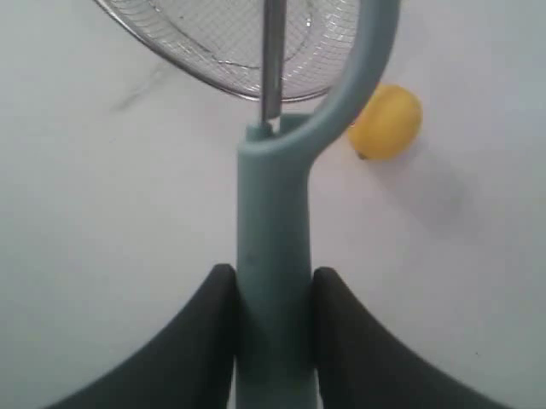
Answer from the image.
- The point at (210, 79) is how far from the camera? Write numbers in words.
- eleven inches
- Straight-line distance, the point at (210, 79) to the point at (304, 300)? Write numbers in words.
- nine inches
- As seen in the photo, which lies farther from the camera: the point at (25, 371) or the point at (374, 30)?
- the point at (25, 371)
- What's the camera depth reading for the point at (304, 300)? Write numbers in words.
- four inches
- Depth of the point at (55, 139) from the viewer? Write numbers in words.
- thirteen inches
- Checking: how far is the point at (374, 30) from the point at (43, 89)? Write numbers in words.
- twelve inches
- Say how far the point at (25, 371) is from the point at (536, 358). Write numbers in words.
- seventeen inches
